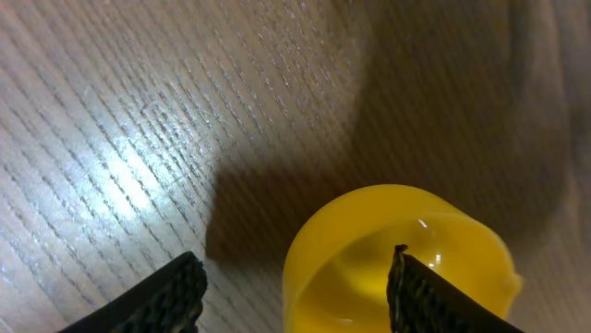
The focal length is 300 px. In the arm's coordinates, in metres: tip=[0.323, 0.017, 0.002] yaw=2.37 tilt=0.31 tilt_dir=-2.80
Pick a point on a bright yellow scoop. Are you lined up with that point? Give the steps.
Bright yellow scoop: pixel (382, 216)
Going straight down, the gripper lands at: (294, 271)
Error right in the image ≈ 0.024 m
Error up in the image ≈ 0.021 m
Image right, in the arm's axes = (cos(yaw), sin(yaw)) = (cos(2.37), sin(2.37)) = (-0.717, 0.697)
Image up, in the arm's axes = (-sin(yaw), cos(yaw)) = (-0.697, -0.717)
Move = error right * image right + error up * image up = 0.024 * (-0.717, 0.697) + 0.021 * (-0.697, -0.717) = (-0.032, 0.002) m
Target = tip + move = (0.323, 0.017) + (-0.032, 0.002) = (0.291, 0.019) m
Distance to move = sqrt((-0.032)^2 + 0.002^2) = 0.032 m
Lined up (within 0.02 m)? 0.032 >= 0.02, so no
